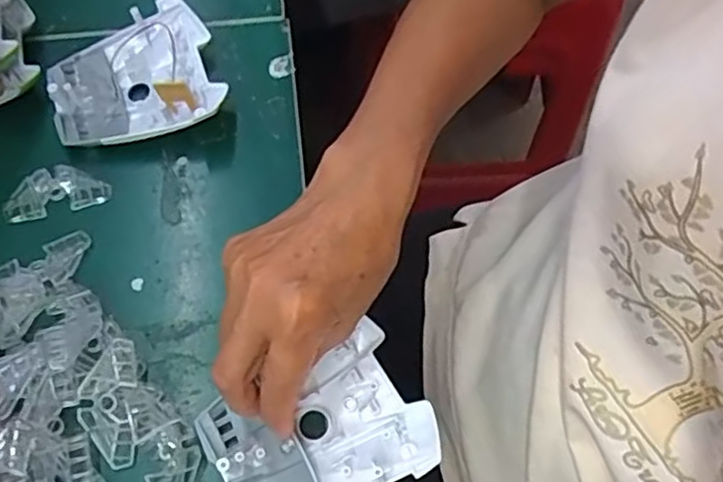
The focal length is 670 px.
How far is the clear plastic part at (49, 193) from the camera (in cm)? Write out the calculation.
Endpoints: (2, 212), (111, 186)
True span ≈ 7.1 cm
Span in the image = √((111 − 2)² + (212 − 186)²) = 112 px
Depth = focal length × true span ÷ span in the image = 670 × 7.1 ÷ 112 = 42.5 cm
